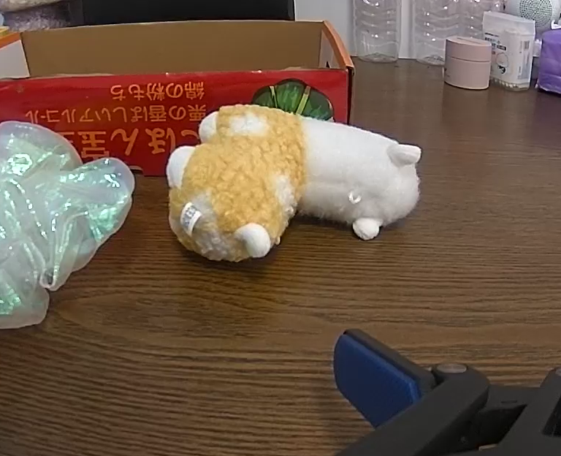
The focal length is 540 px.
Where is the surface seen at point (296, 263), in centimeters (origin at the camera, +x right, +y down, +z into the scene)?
(0.8, 1.7, 26.2)

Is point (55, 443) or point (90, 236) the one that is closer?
point (55, 443)

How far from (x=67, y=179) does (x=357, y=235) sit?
0.149 meters

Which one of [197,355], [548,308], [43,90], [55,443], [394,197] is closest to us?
[55,443]

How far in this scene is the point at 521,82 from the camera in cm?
58.3

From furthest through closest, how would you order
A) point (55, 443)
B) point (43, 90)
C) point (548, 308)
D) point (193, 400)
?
point (43, 90) > point (548, 308) > point (193, 400) > point (55, 443)

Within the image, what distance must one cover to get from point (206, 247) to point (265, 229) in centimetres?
2.8

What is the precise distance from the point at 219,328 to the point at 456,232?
0.148m

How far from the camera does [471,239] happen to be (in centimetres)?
28.5

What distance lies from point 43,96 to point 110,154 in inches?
2.31

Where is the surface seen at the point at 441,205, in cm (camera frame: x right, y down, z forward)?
(9.9, -1.3, 32.0)

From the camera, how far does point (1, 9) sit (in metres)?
0.598

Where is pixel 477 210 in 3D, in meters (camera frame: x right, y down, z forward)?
(0.121, -0.010, 0.317)

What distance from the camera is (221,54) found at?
1.707 ft

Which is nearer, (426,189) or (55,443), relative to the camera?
(55,443)

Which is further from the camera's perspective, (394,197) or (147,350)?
(394,197)

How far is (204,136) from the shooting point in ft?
0.923

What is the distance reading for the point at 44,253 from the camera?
0.657 ft

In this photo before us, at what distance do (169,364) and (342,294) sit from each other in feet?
0.278

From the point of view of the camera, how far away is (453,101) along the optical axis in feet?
1.743

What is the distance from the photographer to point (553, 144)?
0.428 metres

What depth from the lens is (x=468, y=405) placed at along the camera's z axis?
3.21 inches

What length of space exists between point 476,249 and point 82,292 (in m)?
0.199
